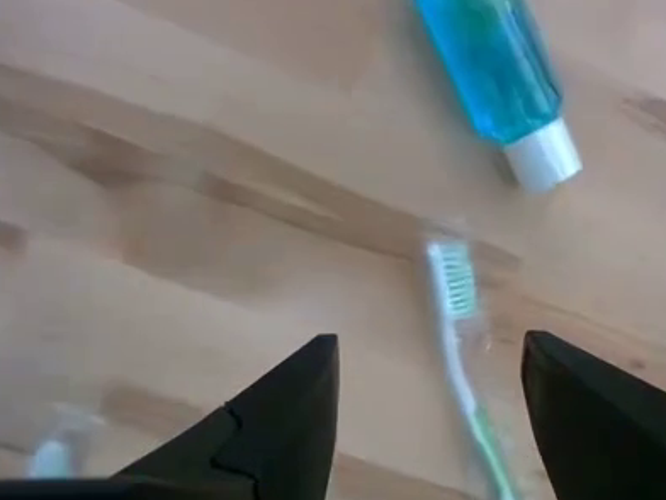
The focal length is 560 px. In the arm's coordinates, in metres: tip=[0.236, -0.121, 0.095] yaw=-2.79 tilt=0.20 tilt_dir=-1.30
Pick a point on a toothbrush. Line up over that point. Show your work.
Toothbrush: pixel (447, 252)
Going straight down, the gripper lands at: (412, 273)
Gap right in the picture: about 0.013 m
Gap up in the picture: about 0.009 m
Picture right, in the arm's axes = (cos(yaw), sin(yaw)) = (cos(-2.79), sin(-2.79)) = (-0.939, -0.344)
Picture up, in the arm's axes = (-sin(yaw), cos(yaw)) = (0.344, -0.939)
Move = gap right * picture right + gap up * picture up = 0.013 * (-0.939, -0.344) + 0.009 * (0.344, -0.939) = (-0.009, -0.013) m
Target = tip + move = (0.236, -0.121) + (-0.009, -0.013) = (0.227, -0.134) m
Distance to move = sqrt((-0.009)^2 + (-0.013)^2) = 0.016 m
Lined up before the move (within 0.02 m)? 0.016 < 0.02, so yes
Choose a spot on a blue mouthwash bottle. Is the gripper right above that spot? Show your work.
Blue mouthwash bottle: pixel (469, 0)
Going straight down, the gripper lands at: (412, 273)
Gap right in the picture: about 0.017 m
Gap up in the picture: about 0.094 m
Picture right, in the arm's axes = (cos(yaw), sin(yaw)) = (cos(-2.79), sin(-2.79)) = (-0.939, -0.344)
Picture up, in the arm's axes = (-sin(yaw), cos(yaw)) = (0.344, -0.939)
Move = gap right * picture right + gap up * picture up = 0.017 * (-0.939, -0.344) + 0.094 * (0.344, -0.939) = (0.016, -0.094) m
Target = tip + move = (0.236, -0.121) + (0.016, -0.094) = (0.252, -0.215) m
Distance to move = sqrt(0.016^2 + (-0.094)^2) = 0.095 m
Lined up (within 0.02 m)? 0.095 >= 0.02, so no
